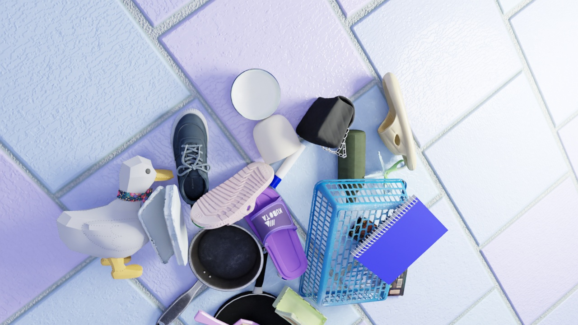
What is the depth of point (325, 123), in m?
0.940
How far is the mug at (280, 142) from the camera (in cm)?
100.2
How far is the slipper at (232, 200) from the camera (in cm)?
97.9
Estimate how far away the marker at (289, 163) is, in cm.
105.5
